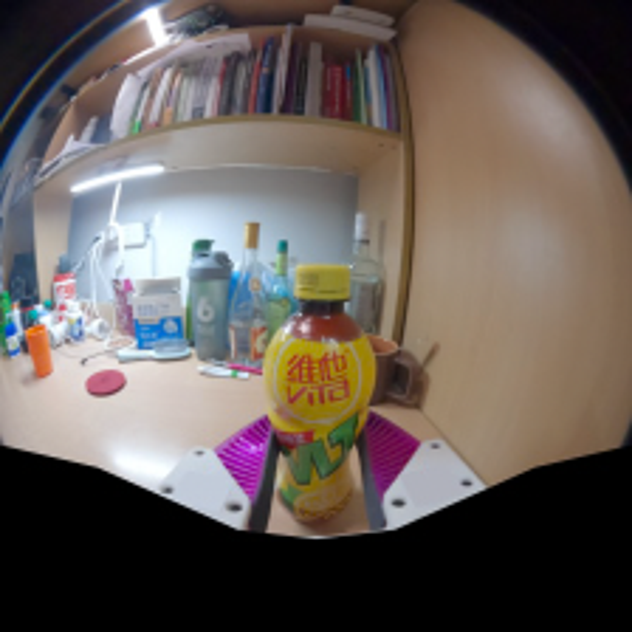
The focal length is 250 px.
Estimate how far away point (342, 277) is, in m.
0.10
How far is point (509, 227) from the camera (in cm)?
18.8
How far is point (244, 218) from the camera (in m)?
0.70
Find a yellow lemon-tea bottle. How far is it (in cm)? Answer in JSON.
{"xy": [320, 368], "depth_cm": 10.0}
